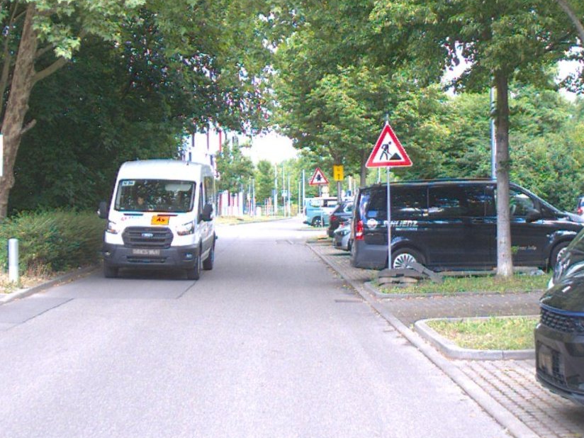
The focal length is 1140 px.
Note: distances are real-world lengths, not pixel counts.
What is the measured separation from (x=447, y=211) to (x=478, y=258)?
1059mm

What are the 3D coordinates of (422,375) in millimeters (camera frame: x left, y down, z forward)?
(-1188, 1357, 10454)

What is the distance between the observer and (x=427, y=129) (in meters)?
46.4

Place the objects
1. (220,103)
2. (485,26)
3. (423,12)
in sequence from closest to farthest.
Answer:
(423,12) → (485,26) → (220,103)

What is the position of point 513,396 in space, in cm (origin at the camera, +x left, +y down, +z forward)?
(-176, 134, 908)

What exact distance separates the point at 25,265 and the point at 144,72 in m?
14.8

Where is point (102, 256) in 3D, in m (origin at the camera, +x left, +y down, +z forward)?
(4.80, 0.89, 29.07)

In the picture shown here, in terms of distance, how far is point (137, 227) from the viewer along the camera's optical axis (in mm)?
23661

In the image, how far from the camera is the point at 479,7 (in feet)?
54.8

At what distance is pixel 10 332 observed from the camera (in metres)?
13.9

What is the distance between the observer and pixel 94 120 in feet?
105

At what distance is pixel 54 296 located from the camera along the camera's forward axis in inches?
757

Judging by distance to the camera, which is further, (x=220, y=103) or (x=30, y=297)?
(x=220, y=103)

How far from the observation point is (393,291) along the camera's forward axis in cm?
1879

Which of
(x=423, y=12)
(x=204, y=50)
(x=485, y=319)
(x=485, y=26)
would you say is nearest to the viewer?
(x=485, y=319)

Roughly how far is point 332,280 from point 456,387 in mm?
13824

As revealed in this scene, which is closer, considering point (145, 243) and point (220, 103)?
point (145, 243)

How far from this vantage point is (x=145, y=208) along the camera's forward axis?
24.3 metres

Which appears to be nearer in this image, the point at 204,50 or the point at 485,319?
the point at 485,319

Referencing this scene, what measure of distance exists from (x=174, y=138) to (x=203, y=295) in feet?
70.5

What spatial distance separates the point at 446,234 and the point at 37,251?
7.84 m

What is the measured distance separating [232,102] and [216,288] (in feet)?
56.6

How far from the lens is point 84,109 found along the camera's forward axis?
33.7m
